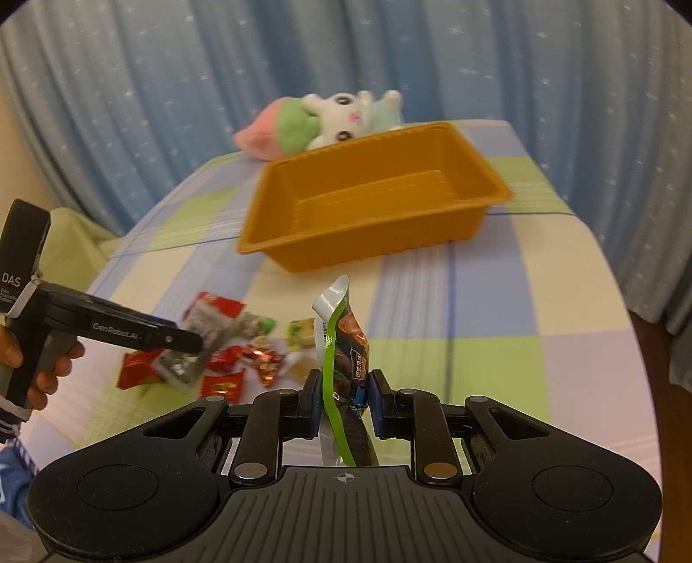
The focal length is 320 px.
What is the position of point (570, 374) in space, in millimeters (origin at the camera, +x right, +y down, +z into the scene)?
(170, 56, 197)

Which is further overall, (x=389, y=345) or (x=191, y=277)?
(x=191, y=277)

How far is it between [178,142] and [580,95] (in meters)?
1.182

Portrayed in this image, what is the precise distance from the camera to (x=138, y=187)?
1.055m

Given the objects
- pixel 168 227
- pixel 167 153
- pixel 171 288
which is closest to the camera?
pixel 171 288

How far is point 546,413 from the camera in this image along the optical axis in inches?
7.26

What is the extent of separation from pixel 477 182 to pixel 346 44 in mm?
539

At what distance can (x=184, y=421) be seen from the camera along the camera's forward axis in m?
0.077

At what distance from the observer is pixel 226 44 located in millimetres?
611

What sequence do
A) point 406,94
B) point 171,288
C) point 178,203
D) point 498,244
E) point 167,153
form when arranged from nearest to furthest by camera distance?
1. point 498,244
2. point 171,288
3. point 178,203
4. point 406,94
5. point 167,153

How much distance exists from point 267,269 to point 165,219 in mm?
378

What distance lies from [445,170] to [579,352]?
0.302 meters

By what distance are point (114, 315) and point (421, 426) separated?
202mm

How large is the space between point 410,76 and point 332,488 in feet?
2.806

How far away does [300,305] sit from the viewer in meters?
0.322

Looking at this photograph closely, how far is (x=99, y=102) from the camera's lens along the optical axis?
764 mm

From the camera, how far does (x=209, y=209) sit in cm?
55.1

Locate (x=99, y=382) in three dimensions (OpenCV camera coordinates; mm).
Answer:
(-308, 104, 313)

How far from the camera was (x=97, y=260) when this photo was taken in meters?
1.138

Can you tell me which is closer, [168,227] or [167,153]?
[168,227]

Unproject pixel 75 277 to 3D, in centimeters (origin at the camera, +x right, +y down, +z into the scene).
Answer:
(-116.1, -9.4, 104.0)

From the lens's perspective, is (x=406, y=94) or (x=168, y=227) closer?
(x=168, y=227)

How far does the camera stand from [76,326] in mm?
153
